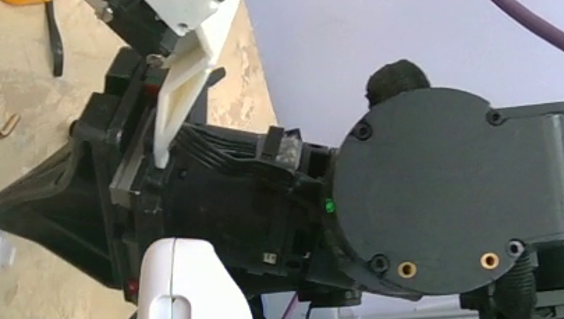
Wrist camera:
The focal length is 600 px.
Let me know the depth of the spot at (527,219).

Roughly 163 mm

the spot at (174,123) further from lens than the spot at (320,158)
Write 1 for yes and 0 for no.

0

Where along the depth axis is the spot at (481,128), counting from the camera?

Roughly 167 mm

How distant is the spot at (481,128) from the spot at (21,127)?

Roughly 267 mm

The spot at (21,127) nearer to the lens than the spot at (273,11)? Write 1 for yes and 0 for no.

1

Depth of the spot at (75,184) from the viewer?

Roughly 223 mm

